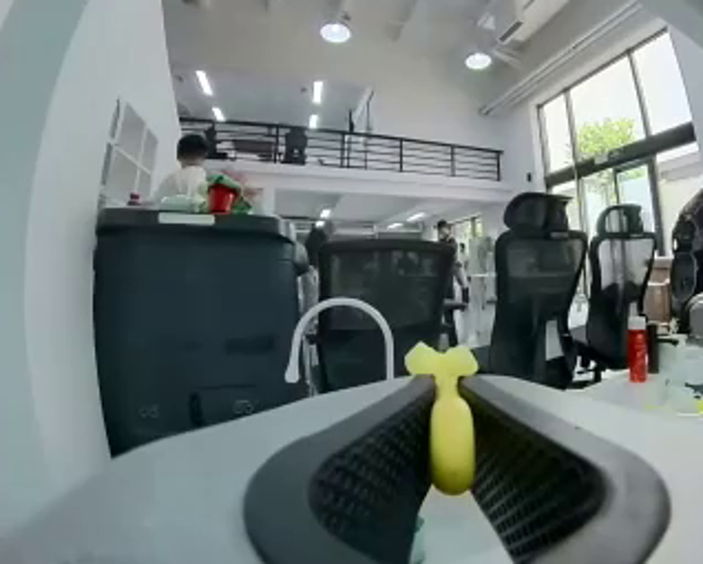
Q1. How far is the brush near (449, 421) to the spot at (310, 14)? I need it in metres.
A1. ~6.55 m

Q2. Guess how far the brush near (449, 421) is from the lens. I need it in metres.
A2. ~0.10 m

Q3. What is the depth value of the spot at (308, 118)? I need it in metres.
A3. ~5.63 m

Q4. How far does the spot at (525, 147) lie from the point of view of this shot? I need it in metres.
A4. ~5.52 m

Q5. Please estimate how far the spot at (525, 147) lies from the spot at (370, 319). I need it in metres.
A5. ~6.05 m

